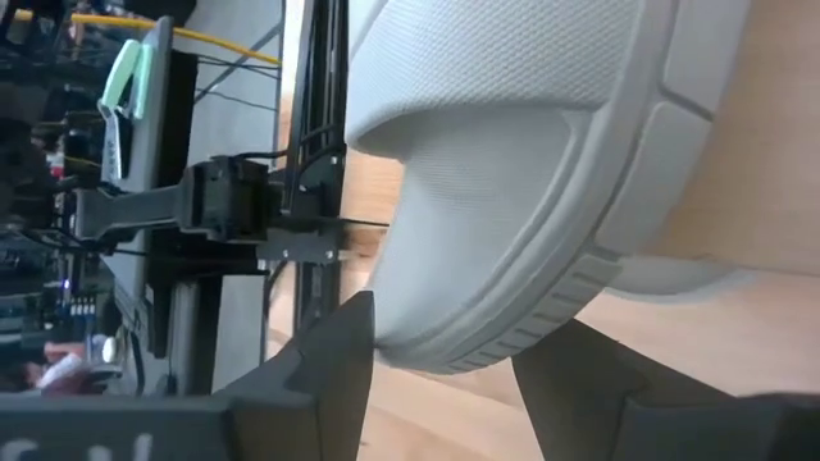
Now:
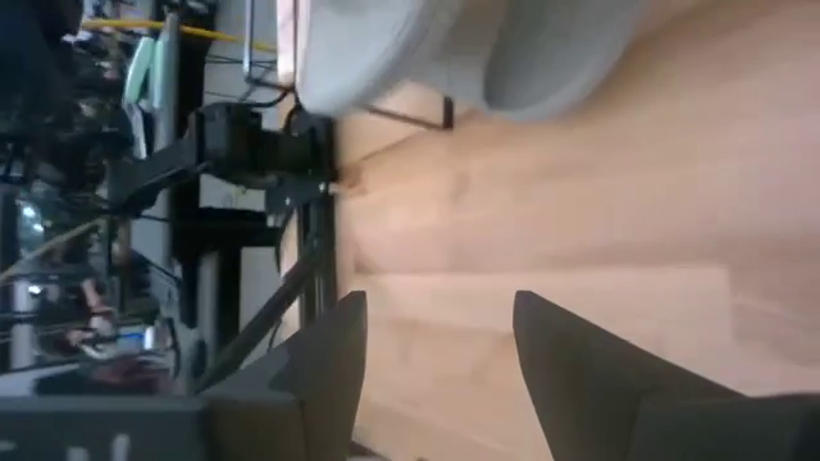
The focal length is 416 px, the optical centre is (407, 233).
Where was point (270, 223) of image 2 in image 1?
[262, 267]
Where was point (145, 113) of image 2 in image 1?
[122, 118]
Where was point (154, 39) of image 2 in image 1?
[140, 40]
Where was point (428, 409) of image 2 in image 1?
out of view
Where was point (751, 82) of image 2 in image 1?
out of view
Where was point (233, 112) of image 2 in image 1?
[240, 171]
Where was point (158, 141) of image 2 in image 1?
[136, 157]
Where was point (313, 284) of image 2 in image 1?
hidden
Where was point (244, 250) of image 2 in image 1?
[225, 278]
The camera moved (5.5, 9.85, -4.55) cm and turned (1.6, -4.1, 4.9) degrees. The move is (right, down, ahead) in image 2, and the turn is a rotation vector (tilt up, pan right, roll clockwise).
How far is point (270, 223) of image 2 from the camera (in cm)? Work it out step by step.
In image 1: (262, 267)
Lens distortion: small
Corrected for the turn = (262, 267) rotated by (-1.6, 4.1, -4.9) degrees = (298, 289)
Parallax in y = 289 - 223 = 66 px
Pixels from centre = 289 - 233 = 56 px
Depth = (focal length * move down - pixels from centre * move ahead) / parallax = (416 * 9.85 - 56 * (-4.55)) / 66 = (4097.6 - (-254.8)) / 66 = 4352.4 / 66 = 65.9 cm
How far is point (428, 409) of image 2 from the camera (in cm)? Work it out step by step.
In image 1: out of view, so can't triangulate
Estimated depth ~ 39.7 cm
